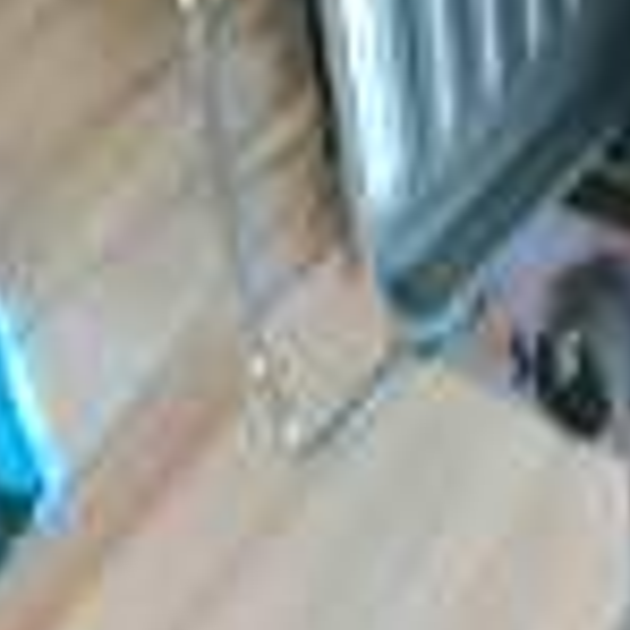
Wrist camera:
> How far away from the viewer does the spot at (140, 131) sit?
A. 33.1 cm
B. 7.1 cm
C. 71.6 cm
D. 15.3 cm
A.
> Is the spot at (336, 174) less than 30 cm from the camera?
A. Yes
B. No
B.
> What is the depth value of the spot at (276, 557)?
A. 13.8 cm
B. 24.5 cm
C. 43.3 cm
C.
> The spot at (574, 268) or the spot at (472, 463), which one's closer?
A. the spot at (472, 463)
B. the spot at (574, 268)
B.
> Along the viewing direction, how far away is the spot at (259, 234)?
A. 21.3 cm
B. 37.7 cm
B.
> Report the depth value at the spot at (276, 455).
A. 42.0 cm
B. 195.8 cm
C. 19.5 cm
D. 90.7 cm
A.
